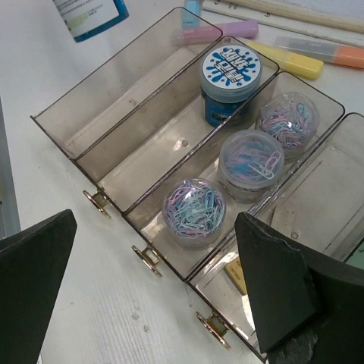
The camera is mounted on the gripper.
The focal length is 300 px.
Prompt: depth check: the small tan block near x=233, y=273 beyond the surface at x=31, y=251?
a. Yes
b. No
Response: a. Yes

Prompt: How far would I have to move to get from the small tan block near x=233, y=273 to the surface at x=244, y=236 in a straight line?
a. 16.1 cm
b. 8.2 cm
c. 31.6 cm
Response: a. 16.1 cm

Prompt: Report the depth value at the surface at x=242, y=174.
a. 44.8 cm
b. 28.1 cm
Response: b. 28.1 cm

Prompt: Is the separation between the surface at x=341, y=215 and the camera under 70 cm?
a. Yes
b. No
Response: a. Yes

